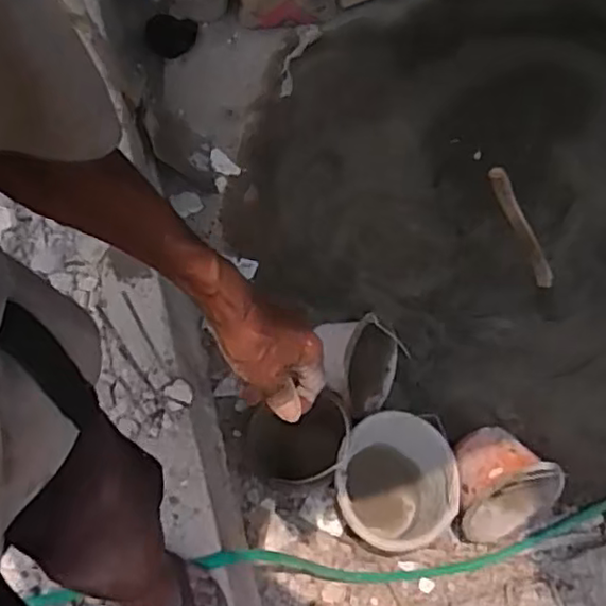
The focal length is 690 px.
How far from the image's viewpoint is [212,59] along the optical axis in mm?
2477

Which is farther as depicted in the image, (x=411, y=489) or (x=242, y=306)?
(x=411, y=489)

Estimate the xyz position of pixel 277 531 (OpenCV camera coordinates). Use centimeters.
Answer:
(-6.0, 52.2, 169.2)

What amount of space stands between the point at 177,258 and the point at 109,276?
107.8cm

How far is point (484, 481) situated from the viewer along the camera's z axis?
5.035 ft

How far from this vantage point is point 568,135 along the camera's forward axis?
2047 mm

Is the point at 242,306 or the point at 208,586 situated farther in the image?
the point at 208,586

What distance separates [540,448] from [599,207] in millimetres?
747

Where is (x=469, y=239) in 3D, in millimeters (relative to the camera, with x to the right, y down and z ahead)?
(487, -194, 2006)

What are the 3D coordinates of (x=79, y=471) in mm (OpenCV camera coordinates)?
(-187, 137, 594)

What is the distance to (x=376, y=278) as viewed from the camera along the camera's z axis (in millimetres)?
1952

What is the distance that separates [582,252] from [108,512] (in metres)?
1.658

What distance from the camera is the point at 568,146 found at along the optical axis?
6.705 feet

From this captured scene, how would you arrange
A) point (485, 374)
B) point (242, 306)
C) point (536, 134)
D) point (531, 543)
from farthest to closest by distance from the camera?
1. point (536, 134)
2. point (485, 374)
3. point (531, 543)
4. point (242, 306)

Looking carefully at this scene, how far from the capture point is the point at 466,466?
1598 millimetres

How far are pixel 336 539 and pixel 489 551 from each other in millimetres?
349

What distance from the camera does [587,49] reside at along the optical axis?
6.956 ft

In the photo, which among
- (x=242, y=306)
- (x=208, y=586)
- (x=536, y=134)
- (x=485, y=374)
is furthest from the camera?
(x=536, y=134)

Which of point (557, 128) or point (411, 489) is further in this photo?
point (557, 128)

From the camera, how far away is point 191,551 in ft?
4.040

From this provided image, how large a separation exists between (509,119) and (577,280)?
53.9 centimetres

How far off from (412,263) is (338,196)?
33.3 centimetres

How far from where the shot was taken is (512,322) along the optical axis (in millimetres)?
1864
